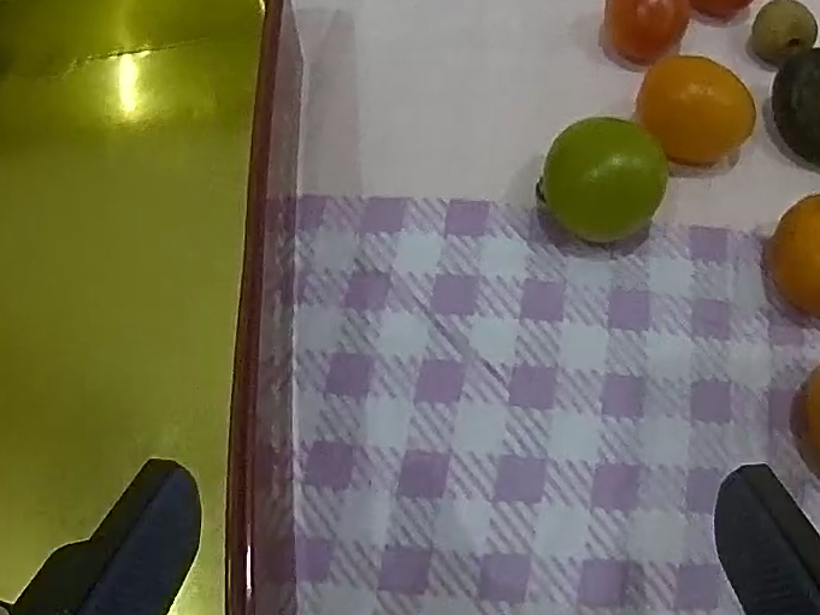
Would the green tomato located at column 607, row 175 sit on the right once the photo is rotated through 180 degrees?
Answer: No.
Should someone behind the camera, looking the same way, grab the gold tray located at column 25, row 283 with their right or left hand if they want to reach across their body?
Answer: Right.
